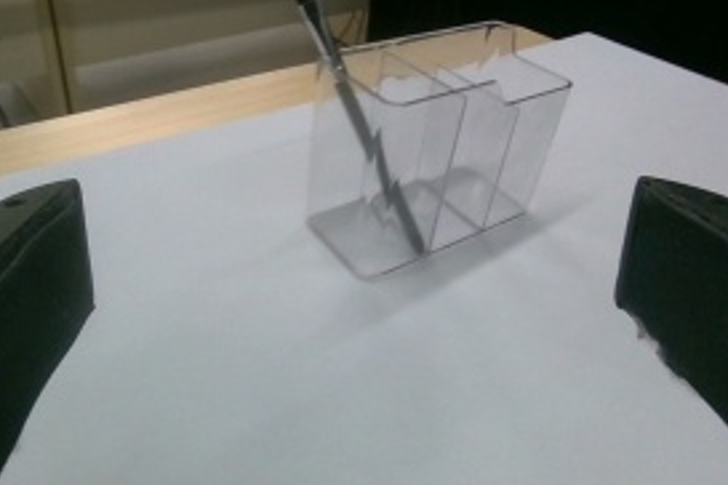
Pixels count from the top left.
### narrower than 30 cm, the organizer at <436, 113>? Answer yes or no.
yes

